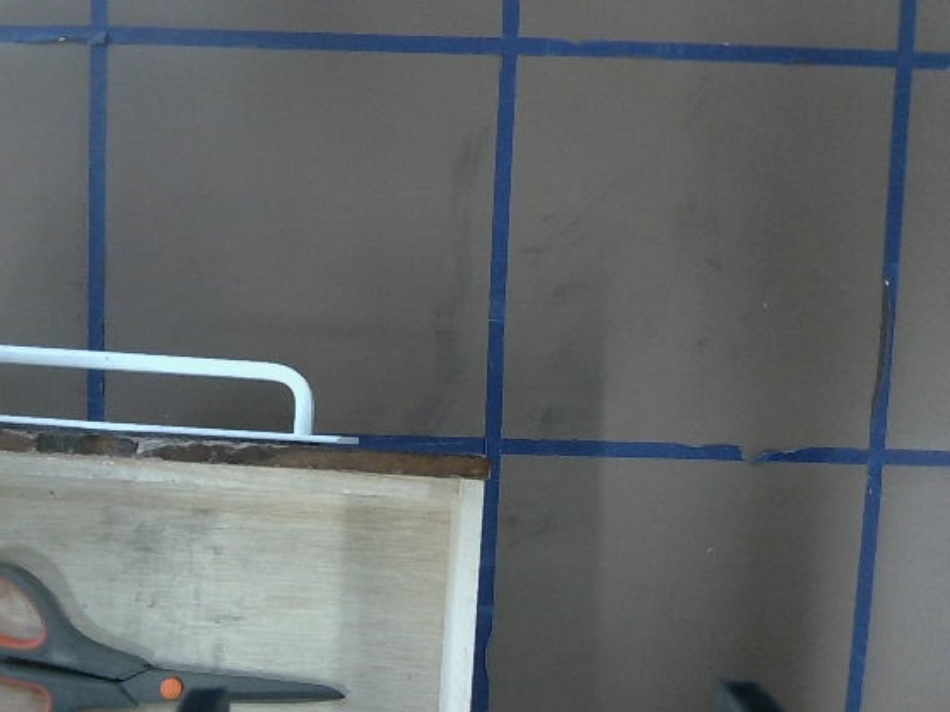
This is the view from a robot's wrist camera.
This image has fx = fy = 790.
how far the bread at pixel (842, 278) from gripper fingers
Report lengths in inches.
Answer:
Not found.
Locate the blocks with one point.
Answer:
Blocks not found.
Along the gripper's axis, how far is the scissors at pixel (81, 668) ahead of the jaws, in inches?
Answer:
7.9
